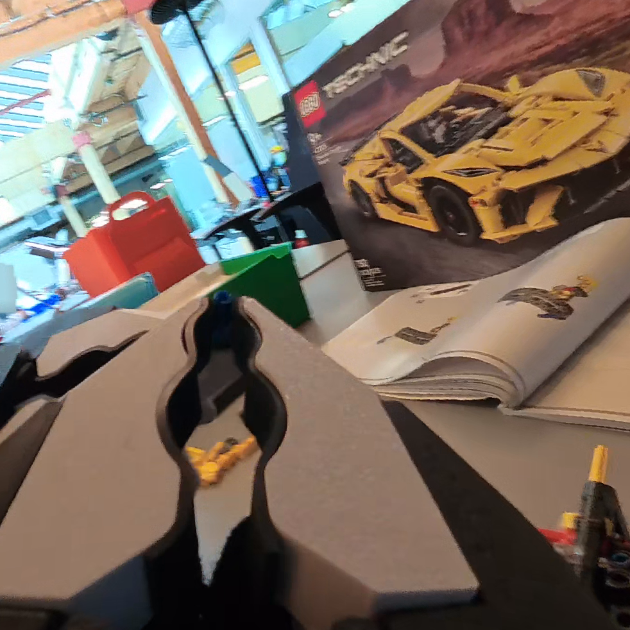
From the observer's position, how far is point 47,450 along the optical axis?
0.076 metres

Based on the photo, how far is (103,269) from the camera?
1.477 meters

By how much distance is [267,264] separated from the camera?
2.129 ft

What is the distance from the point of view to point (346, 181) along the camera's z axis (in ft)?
2.055

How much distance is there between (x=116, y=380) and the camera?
9.5 centimetres

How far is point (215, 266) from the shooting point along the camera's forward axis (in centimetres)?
82.0

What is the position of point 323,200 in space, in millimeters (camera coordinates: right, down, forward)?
(-4, -283, 1367)

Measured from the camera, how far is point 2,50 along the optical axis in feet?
15.209

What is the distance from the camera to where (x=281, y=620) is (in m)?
0.221

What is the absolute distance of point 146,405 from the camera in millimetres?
89

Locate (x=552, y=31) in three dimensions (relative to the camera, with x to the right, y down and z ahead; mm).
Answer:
(157, -197, 419)
